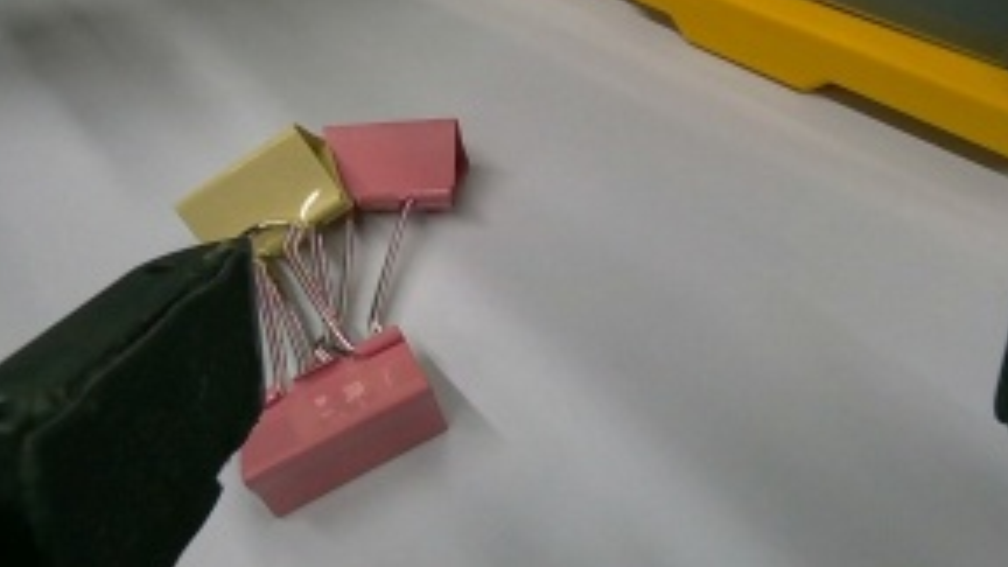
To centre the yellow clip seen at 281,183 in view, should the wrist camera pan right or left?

left

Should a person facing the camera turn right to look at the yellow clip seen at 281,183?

yes

